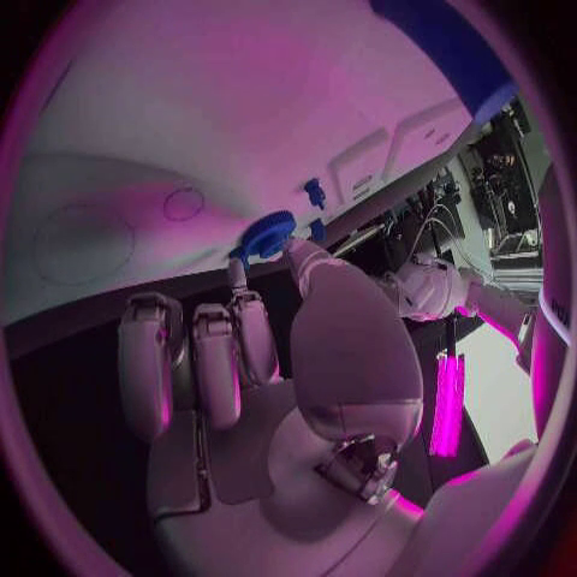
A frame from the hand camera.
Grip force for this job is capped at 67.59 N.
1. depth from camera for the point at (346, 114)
Approximately 0.066 metres
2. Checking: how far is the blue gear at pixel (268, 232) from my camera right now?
Approximately 0.147 metres
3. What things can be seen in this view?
A robotic hand, a pale work surface, some blue parts, a second robotic arm, a bright magenta strip and some cables.
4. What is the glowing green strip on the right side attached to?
No strip glows green; it is magenta.
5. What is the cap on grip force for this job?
67.59 N
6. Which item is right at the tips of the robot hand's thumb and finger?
A round, ridged blue part.
